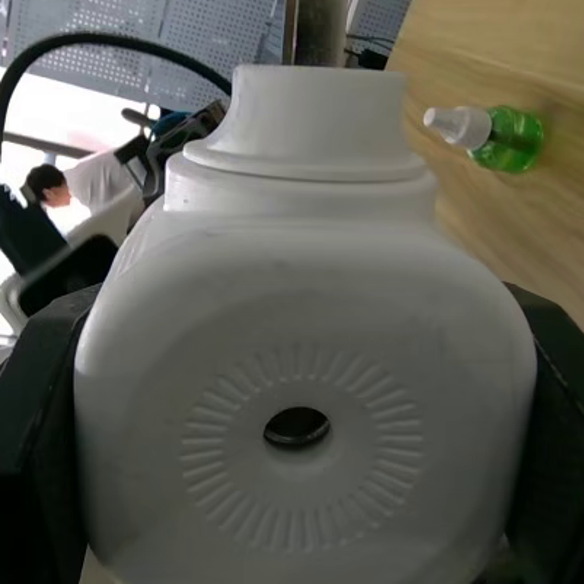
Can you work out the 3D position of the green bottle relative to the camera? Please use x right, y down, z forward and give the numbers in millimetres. (191, -70, 391)
